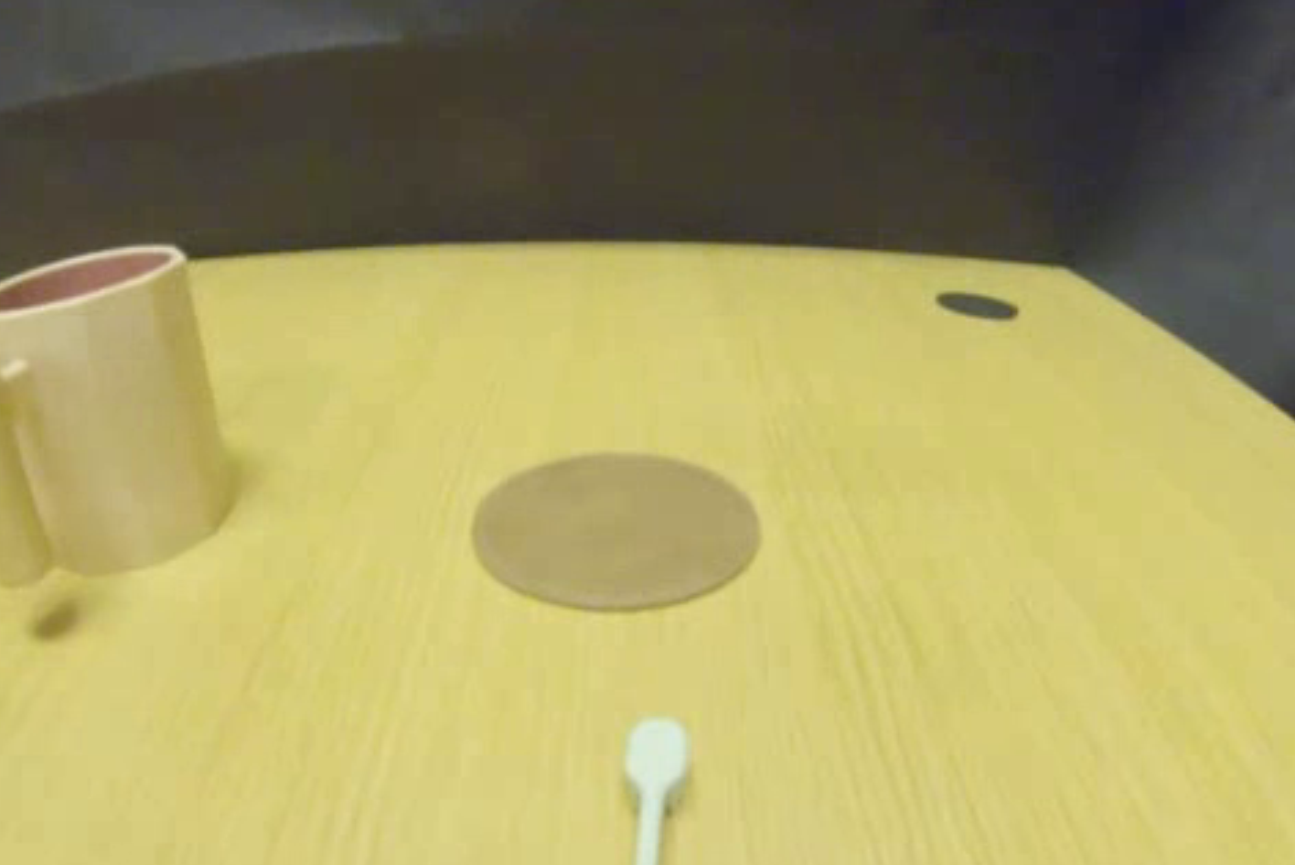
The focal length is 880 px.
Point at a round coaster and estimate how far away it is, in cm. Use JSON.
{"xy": [621, 531], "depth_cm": 27.0}
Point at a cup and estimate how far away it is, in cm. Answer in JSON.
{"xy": [72, 380], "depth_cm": 20.8}
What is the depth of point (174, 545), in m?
0.254
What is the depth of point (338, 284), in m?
0.531
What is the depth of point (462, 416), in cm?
34.5
